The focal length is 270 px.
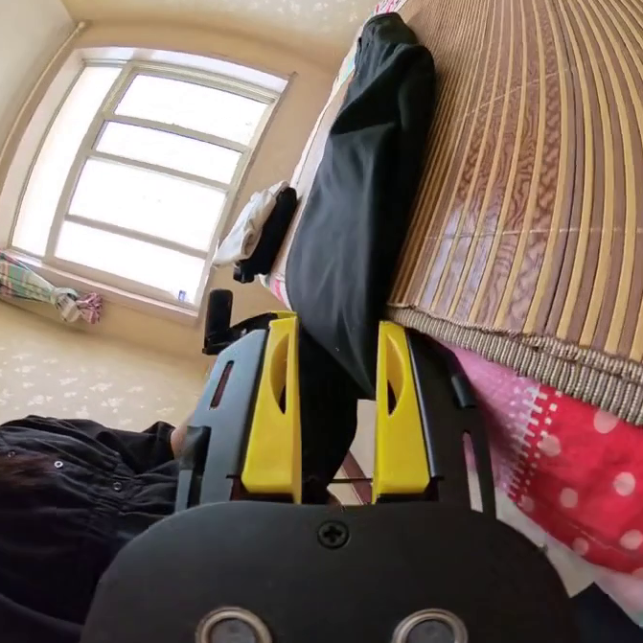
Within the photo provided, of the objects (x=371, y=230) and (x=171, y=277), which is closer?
(x=371, y=230)

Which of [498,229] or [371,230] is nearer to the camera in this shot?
[498,229]

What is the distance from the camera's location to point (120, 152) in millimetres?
1257

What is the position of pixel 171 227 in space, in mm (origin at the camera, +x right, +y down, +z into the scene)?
(-929, -579, 1457)

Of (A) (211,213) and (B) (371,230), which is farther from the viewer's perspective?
(A) (211,213)

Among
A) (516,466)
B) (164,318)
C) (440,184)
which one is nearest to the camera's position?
(516,466)

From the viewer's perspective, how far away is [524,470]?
0.194ft

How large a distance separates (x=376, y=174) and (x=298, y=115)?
1.628 m

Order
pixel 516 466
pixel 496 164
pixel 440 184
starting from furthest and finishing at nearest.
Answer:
pixel 440 184 → pixel 496 164 → pixel 516 466

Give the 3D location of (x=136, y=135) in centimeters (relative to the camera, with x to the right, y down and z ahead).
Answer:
(-120.1, -119.6, 125.1)

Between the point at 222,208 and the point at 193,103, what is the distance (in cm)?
79.6

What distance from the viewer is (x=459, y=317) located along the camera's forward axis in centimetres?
9.1

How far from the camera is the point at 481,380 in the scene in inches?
3.13

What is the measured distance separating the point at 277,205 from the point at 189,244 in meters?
1.043

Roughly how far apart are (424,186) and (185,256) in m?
1.669

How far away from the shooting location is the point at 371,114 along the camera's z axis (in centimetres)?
17.6

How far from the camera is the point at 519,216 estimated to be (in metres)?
0.073

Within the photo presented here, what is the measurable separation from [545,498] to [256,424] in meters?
0.089

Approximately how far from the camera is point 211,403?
0.079 meters

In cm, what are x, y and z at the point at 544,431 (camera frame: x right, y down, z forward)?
(6.1, 3.0, 5.4)

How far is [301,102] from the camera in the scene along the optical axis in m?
1.286

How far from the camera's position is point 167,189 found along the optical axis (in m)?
1.393

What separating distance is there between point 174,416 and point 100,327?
3.072 ft
